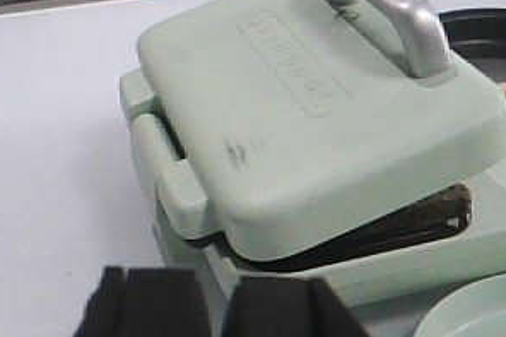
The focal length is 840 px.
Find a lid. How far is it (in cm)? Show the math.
Position in the image: (315, 113)
Edges: (140, 177), (445, 42)
Size in pixels = sqrt((445 - 140)^2 + (177 - 42)^2) = 334 px
True size: about 19.9 cm
Depth = focal length * true size / size in pixels = 840 * 19.9 / 334 = 50.0 cm
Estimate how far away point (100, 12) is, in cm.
91.7
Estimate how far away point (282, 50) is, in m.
0.53
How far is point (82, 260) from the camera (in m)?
0.55
